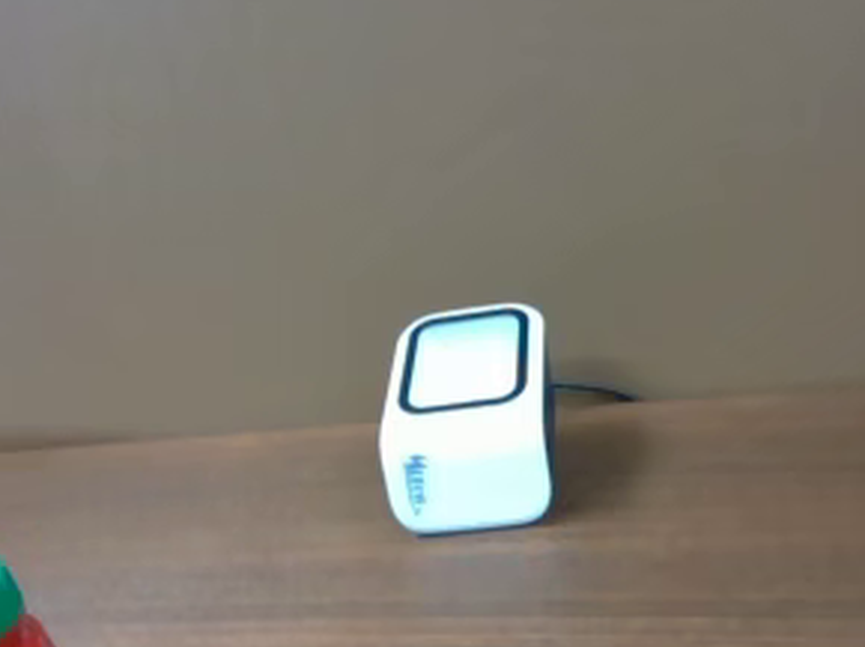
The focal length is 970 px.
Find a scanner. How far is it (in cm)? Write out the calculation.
Location: (466, 421)
Endpoints: (384, 423), (551, 415)
Size in the image = sqrt((551 - 384)**2 + (423 - 415)**2) = 167 px
Actual size ~ 9.1 cm
Depth = focal length * actual size / size in the image = 970 * 9.1 / 167 = 52.9 cm
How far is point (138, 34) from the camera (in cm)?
60.4
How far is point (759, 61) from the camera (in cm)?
53.0
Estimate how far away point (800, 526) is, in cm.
46.8
